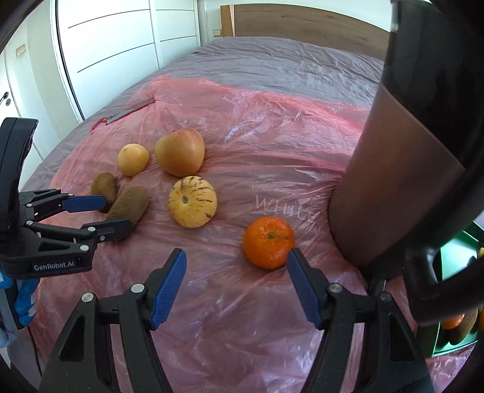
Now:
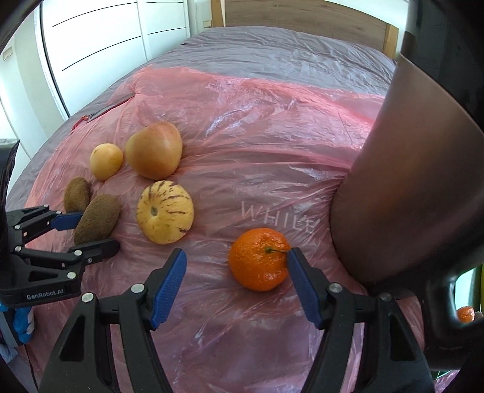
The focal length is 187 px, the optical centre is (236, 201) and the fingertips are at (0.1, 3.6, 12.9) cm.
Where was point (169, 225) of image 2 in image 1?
[199, 210]
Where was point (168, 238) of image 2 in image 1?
[197, 222]
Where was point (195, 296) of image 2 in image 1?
[217, 270]
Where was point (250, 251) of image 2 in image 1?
[260, 236]
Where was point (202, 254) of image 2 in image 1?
[223, 237]
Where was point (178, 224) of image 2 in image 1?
[205, 210]
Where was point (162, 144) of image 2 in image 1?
[190, 147]
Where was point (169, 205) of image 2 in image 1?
[199, 194]
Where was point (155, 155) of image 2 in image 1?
[184, 156]
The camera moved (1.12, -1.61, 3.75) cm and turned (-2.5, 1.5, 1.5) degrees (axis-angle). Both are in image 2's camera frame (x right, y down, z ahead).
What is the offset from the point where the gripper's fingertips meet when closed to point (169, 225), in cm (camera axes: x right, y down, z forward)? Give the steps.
In image 1: (199, 210)
Lens distortion: too large to triangulate
Depth by eye ≈ 13.6 cm
Right of the camera ≈ -5.1 cm
Down from the camera ≈ 1.8 cm
From the fingertips = (right, down, depth) − fingertips = (-5.1, 1.8, 13.6) − (0.1, 3.6, 12.9) = (-5.2, -1.8, 0.7) cm
Between the fingers? no
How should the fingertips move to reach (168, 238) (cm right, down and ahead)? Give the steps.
In image 1: (197, 222)
Lens distortion: too large to triangulate
Depth by eye ≈ 14.1 cm
Right of the camera ≈ -5.4 cm
Down from the camera ≈ 2.9 cm
From the fingertips = (right, down, depth) − fingertips = (-5.4, 2.9, 14.1) − (0.1, 3.6, 12.9) = (-5.5, -0.7, 1.2) cm
Between the fingers? no
